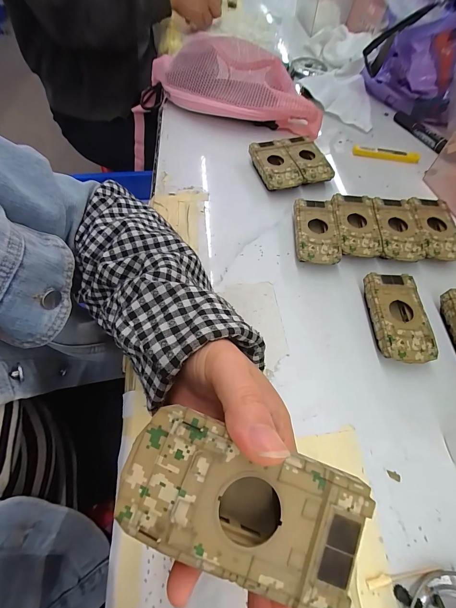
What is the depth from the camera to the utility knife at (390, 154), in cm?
44.0
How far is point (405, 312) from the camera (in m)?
0.271
